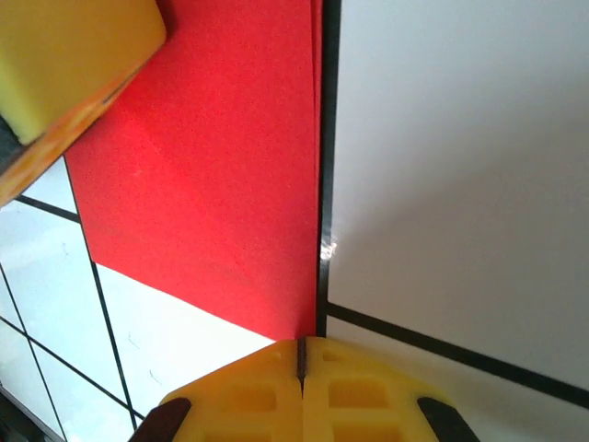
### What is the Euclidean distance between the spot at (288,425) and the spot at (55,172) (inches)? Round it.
5 in

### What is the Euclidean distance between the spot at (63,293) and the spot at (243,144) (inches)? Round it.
5 in

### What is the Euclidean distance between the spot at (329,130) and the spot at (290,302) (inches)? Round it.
2 in

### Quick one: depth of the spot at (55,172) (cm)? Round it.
13 cm

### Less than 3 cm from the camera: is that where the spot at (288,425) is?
no

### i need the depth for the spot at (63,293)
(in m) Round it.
0.17 m

